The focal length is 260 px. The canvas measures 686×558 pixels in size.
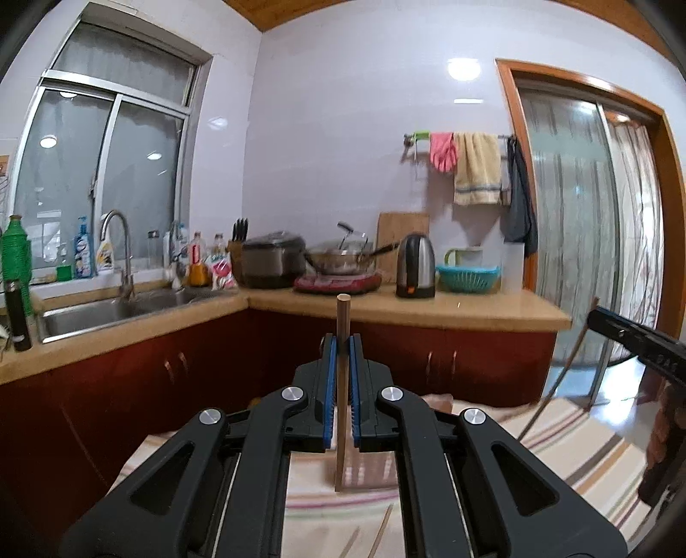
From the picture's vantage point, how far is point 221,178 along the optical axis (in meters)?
1.468

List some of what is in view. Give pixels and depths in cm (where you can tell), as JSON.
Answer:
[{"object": "striped tablecloth", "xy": [571, 450]}, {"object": "sliding door", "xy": [600, 236]}, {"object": "sink", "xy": [128, 304], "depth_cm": 73.1}, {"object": "brown wooden chopstick", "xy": [344, 386]}, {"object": "L-shaped counter", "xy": [450, 307], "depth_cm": 79.2}, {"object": "pale slatted utensil holder", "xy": [369, 470], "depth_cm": 31.1}]

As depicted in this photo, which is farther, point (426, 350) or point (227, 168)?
point (227, 168)

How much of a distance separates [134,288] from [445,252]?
1.451 meters

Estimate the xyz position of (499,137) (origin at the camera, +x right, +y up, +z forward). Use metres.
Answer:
(0.757, 0.679, 0.990)

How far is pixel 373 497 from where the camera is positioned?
0.306 meters

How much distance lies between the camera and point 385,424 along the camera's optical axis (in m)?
0.069

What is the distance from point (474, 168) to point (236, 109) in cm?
157.6

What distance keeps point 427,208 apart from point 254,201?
1.084 m

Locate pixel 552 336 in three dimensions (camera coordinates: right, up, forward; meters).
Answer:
(0.619, -0.174, 0.590)

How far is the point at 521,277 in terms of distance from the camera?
2.977ft

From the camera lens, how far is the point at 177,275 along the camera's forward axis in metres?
1.094

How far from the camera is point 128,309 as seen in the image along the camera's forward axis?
666 mm

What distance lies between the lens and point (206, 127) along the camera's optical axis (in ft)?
4.193

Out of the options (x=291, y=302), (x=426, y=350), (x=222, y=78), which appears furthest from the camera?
(x=222, y=78)

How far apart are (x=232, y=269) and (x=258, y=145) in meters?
0.932

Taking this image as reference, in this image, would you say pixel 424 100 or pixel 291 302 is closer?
pixel 291 302

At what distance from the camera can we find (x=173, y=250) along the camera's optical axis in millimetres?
1114
